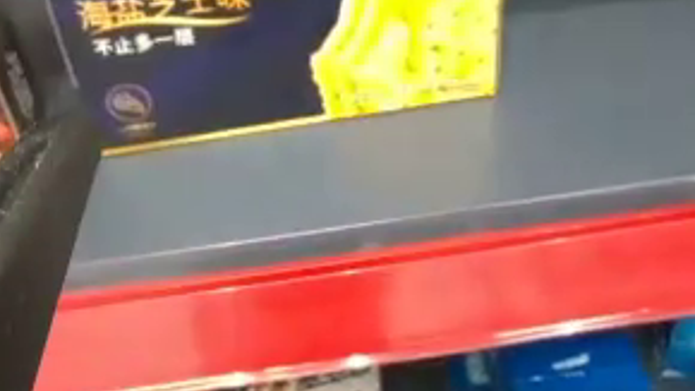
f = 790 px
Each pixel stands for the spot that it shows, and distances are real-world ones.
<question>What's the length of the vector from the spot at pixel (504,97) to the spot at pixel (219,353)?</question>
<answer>5.8 inches</answer>
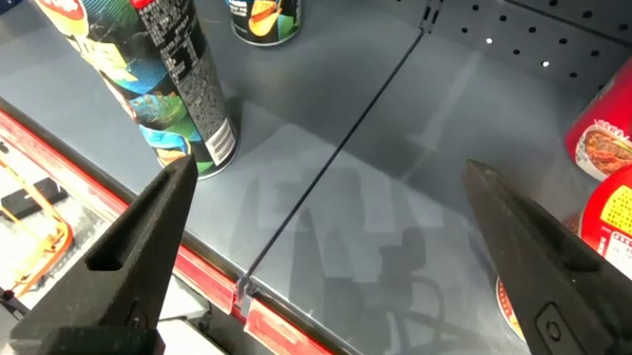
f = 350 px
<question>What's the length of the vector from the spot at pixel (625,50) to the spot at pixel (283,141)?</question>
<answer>10.9 inches</answer>
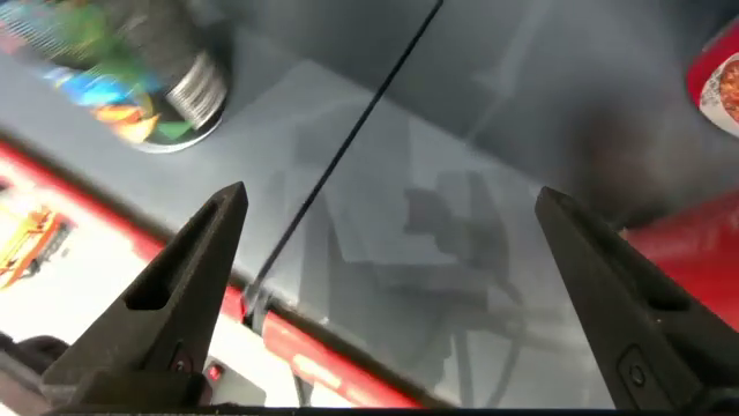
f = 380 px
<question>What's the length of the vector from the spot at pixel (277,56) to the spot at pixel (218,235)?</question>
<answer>6.6 inches</answer>
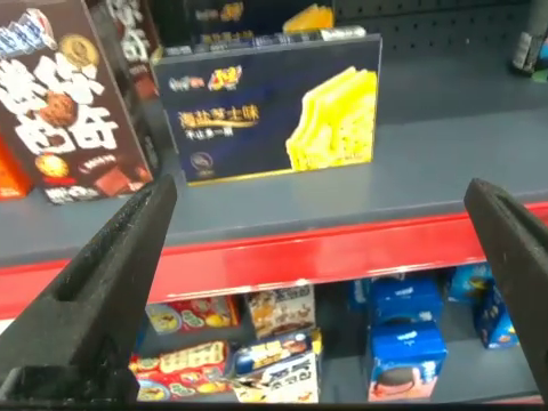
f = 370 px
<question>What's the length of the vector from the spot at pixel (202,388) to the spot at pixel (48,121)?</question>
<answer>16.6 inches</answer>
